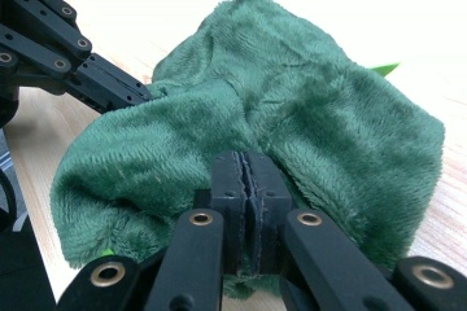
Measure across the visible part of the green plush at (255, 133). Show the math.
Actual size ≈ 13.7 cm
Endpoints: (83, 133), (443, 133)
Apparent size = 443 − 83 = 360 px
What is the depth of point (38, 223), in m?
0.187
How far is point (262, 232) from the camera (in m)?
0.076
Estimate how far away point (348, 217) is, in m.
0.099
